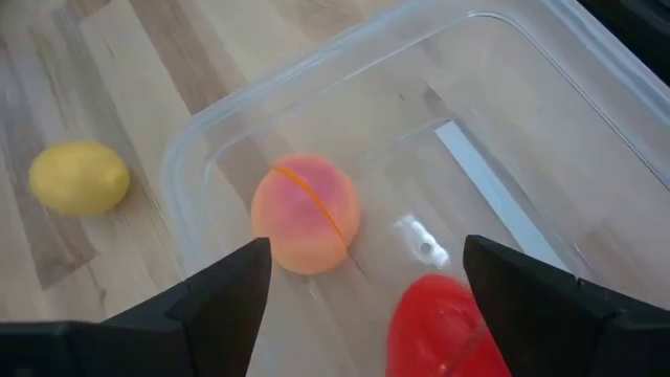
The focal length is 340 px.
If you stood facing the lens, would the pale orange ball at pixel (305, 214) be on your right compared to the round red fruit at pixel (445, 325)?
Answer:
yes
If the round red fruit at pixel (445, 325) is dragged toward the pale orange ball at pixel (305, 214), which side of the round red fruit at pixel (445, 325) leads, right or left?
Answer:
left
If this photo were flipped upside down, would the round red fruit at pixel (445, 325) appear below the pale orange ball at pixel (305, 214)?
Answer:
no
